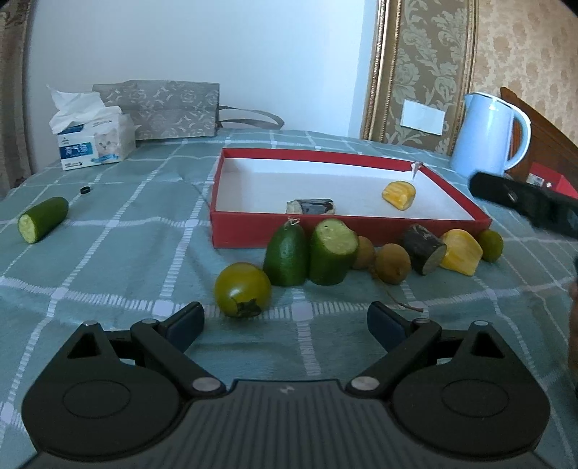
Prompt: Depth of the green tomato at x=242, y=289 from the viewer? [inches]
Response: 5.9

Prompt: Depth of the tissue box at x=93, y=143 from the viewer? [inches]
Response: 13.7

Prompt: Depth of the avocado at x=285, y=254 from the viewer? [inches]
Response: 7.2

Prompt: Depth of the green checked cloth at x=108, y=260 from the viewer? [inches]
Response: 7.5

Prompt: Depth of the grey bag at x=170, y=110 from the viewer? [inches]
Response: 18.6

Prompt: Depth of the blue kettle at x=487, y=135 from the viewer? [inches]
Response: 19.5

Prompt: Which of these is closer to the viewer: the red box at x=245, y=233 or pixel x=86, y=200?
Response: red box at x=245, y=233

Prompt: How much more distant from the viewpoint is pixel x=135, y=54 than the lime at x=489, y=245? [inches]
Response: 14.4

